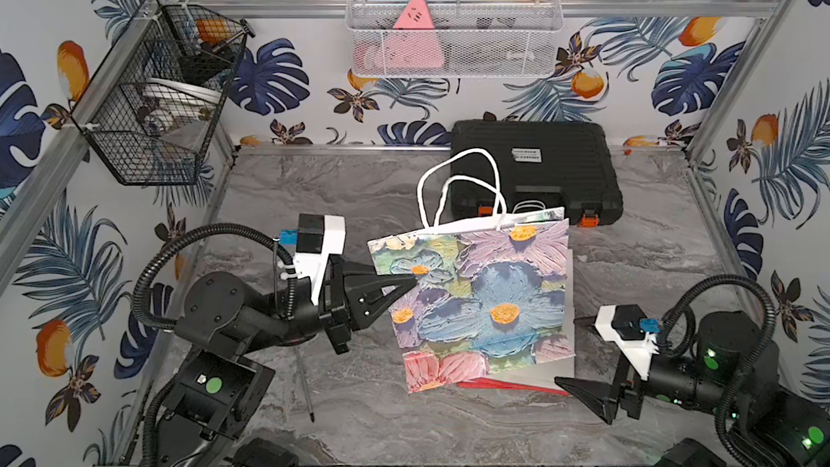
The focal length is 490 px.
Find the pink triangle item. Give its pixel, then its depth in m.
(413, 43), 0.908 m
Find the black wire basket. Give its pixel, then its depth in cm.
(151, 115), 85.0 cm
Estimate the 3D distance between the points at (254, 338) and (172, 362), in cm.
53.9
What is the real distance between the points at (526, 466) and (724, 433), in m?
0.38
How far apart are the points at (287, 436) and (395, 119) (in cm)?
73.5
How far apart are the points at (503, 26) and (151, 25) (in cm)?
68.1
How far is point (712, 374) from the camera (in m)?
0.52
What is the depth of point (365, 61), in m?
0.93
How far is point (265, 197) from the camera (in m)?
1.15
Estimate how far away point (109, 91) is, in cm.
77.1
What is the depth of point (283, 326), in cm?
51.7
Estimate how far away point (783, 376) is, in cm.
93.0
